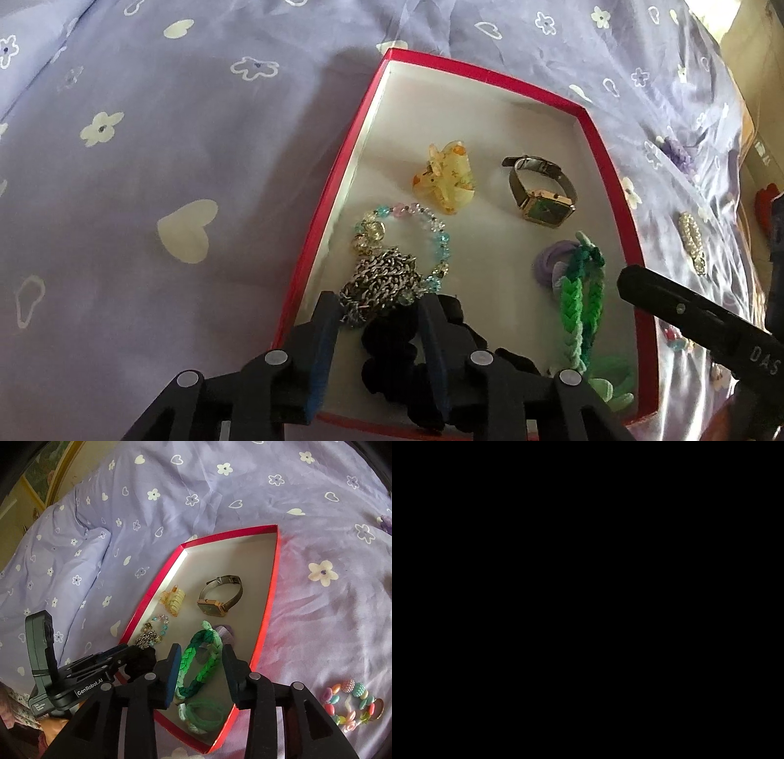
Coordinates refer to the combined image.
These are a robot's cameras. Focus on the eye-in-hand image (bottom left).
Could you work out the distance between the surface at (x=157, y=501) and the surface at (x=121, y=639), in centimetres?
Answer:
43 centimetres
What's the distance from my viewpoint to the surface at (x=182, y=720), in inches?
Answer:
4 inches
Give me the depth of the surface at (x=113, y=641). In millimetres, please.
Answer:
268 millimetres
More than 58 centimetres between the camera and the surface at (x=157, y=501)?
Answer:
no
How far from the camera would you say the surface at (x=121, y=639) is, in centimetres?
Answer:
23 centimetres
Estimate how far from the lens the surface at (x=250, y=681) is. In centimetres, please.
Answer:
7 centimetres
